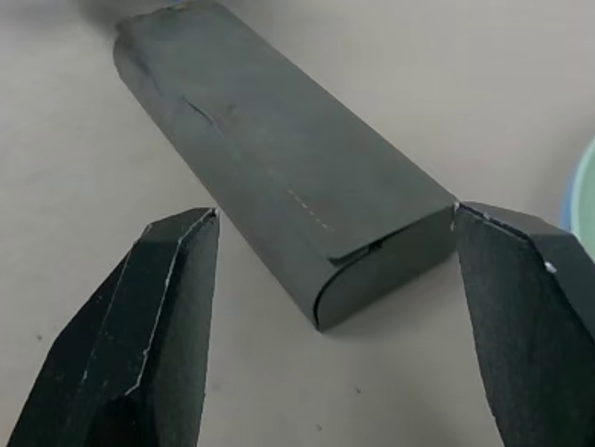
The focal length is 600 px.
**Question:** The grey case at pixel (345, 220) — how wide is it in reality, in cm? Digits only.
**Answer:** 5.3

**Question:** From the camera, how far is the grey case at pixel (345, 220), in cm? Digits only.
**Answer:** 16.3

